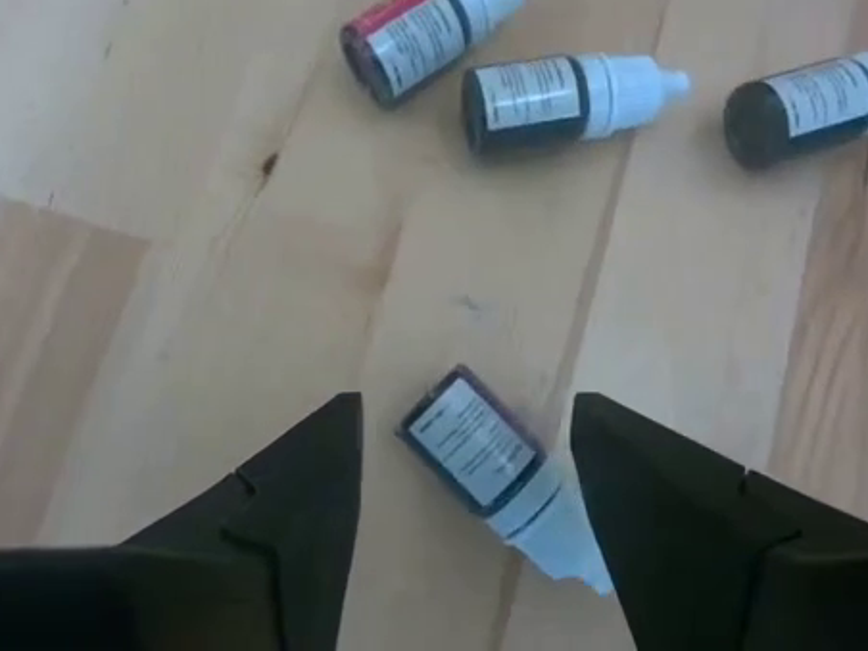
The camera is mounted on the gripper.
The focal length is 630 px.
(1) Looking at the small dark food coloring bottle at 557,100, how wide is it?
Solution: I'd say 0.017 metres.
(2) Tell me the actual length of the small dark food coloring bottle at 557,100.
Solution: About 0.049 metres.
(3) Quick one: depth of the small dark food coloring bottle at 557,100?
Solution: Maybe 0.126 metres.
